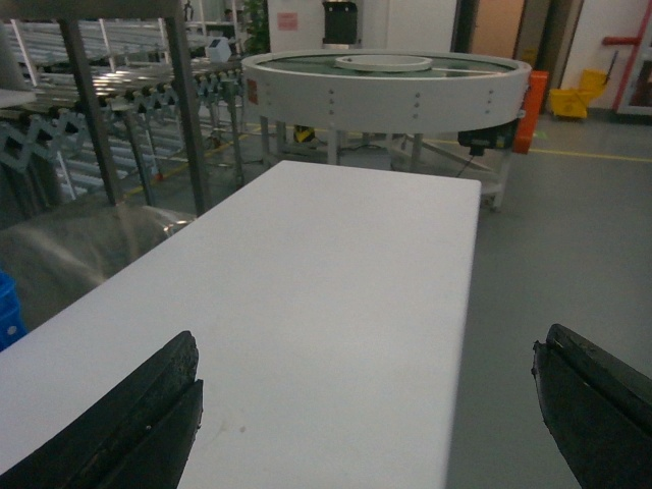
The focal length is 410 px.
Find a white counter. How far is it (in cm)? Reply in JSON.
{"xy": [326, 284], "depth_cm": 58.3}
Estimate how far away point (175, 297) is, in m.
0.55
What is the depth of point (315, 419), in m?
0.38
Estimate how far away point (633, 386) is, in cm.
7.8
